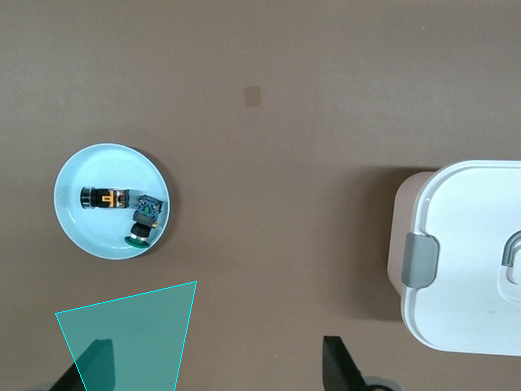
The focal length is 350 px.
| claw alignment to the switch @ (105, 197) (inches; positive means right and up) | (-7.8, 1.9) |
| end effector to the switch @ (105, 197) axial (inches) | 14.6 |
